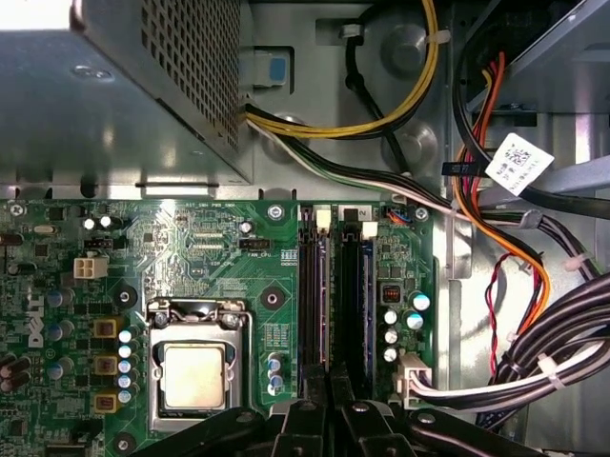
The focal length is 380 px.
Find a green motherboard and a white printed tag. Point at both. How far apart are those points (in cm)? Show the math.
Green motherboard: pixel (153, 316), depth ~ 18.7 cm
White printed tag: pixel (519, 162), depth ~ 10.9 cm
Gap in the image plane ~ 15.0 cm
Depth gap = 18.7 - 10.9 = 7.8 cm
Straight-line distance = sqrt(gap in the image plane**2 + depth gap**2) = sqrt(15.0**2 + 7.8**2) = 16.9 cm
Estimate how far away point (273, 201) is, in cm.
19.1
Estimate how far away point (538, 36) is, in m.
0.131
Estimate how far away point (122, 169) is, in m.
0.157
